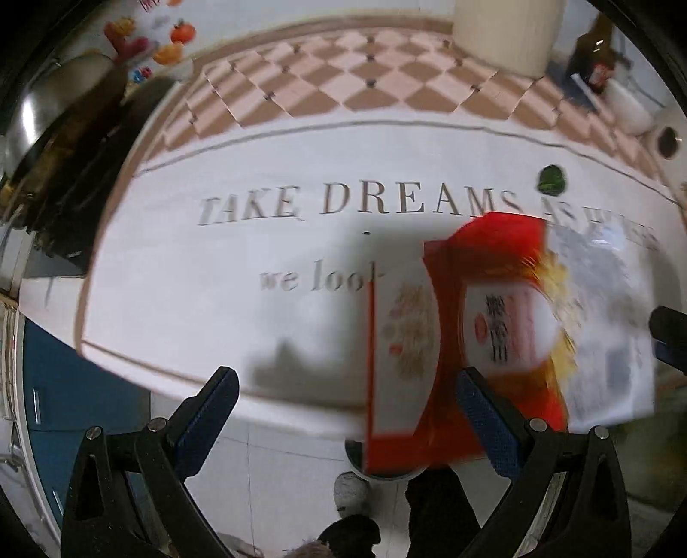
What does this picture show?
A wide-angle view from above of a table with a printed white cover, a red and white package in front of a two-jawed gripper, and a person's legs on the tiled floor below.
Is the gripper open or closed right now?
It is open.
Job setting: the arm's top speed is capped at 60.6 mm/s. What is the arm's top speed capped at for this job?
The arm's top speed is capped at 60.6 mm/s.
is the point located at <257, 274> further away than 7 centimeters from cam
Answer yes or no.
yes
